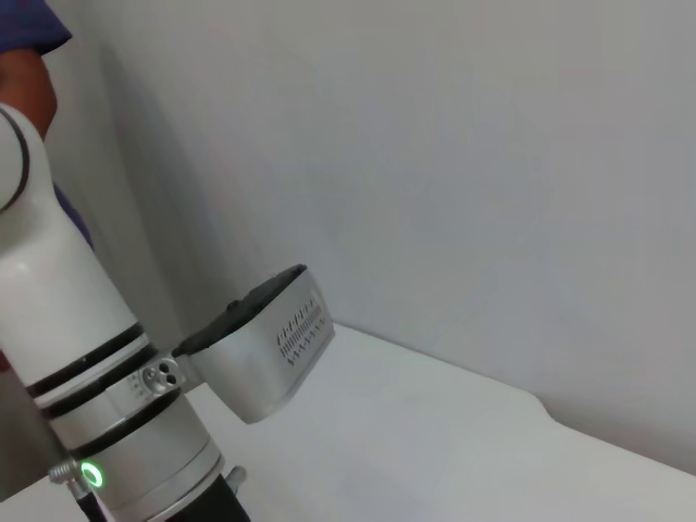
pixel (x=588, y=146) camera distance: 46.2 centimeters
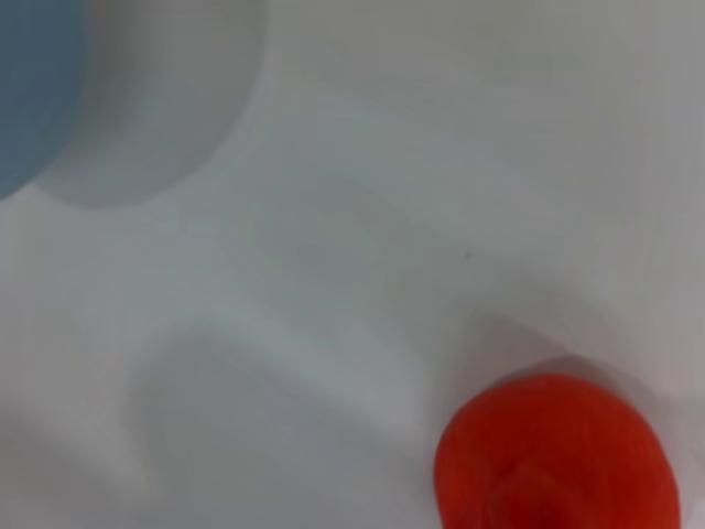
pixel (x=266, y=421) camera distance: 27.7 centimeters
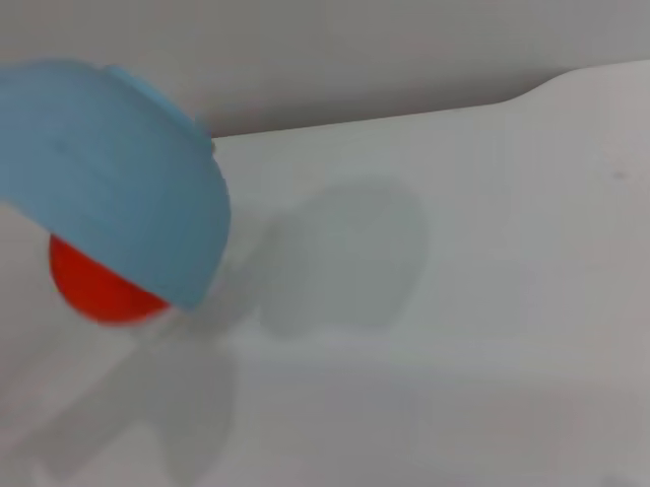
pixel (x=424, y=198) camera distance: 44.3 centimeters
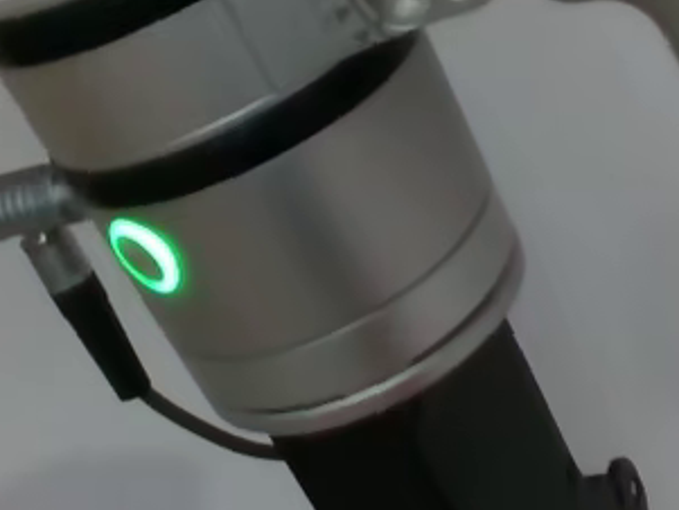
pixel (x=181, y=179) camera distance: 19.6 centimeters
